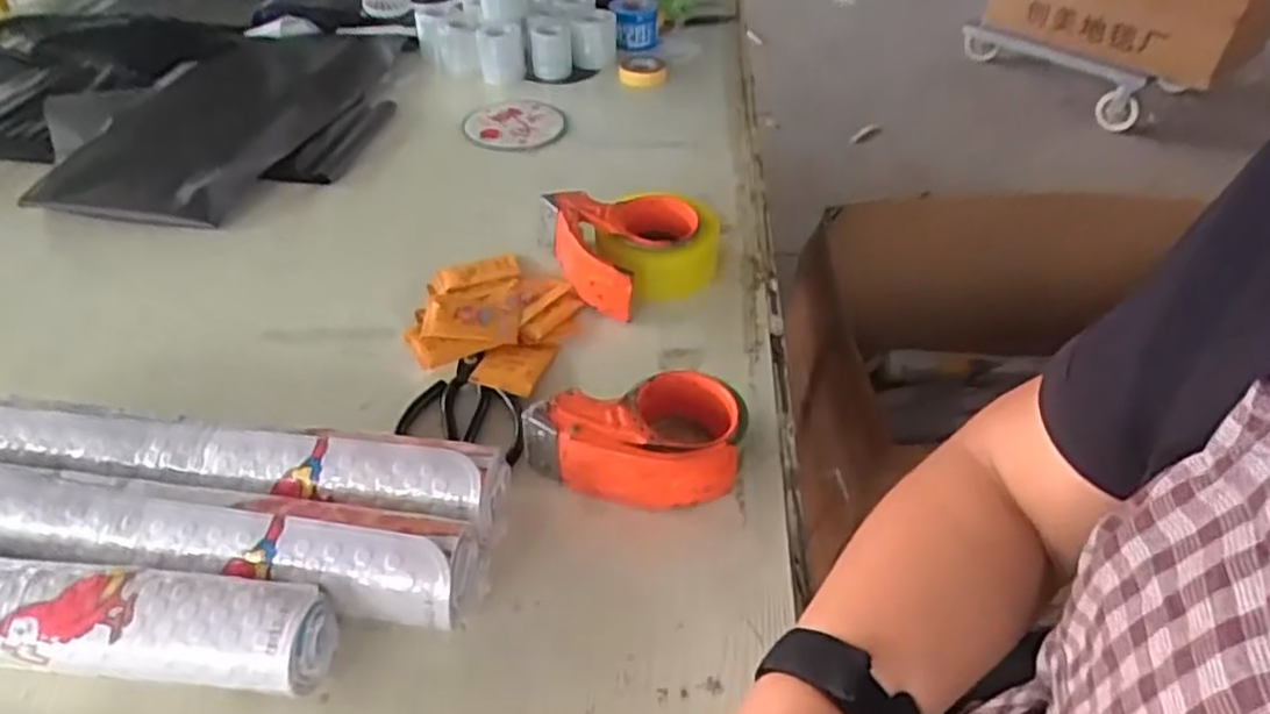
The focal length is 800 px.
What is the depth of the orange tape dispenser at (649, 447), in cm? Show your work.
Edge pixels: (526, 455), (747, 425)
Real span ≈ 17.1 cm
Span in pixels = √((747 - 526)² + (455 - 425)²) = 223 px
Distance from the camera = focal length · real span / span in pixels = 800 · 17.1 / 223 = 61.3 cm
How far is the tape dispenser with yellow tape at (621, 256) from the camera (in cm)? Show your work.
Edge pixels: (554, 254), (719, 254)
Real span ≈ 16.4 cm
Span in pixels = 719 - 554 = 165 px
Distance from the camera = focal length · real span / span in pixels = 800 · 16.4 / 165 = 79.5 cm
